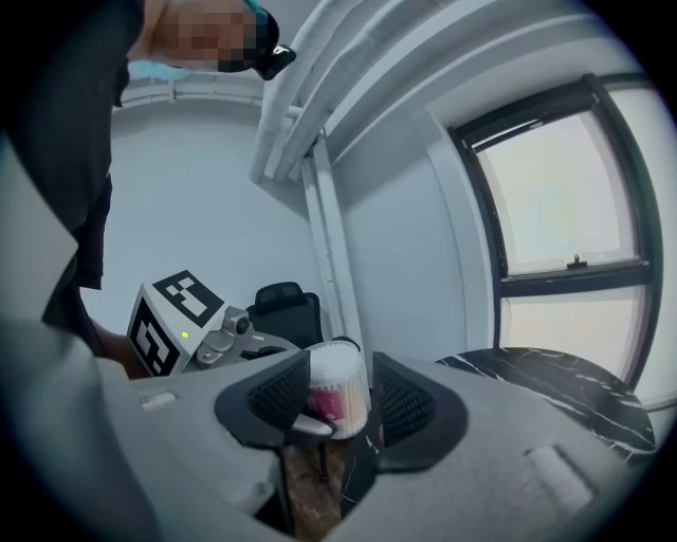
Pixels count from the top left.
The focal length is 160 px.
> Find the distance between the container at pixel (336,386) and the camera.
~9.7 centimeters
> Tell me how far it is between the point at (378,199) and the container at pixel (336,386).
~89.8 centimeters
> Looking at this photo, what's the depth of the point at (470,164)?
~59.0 centimeters
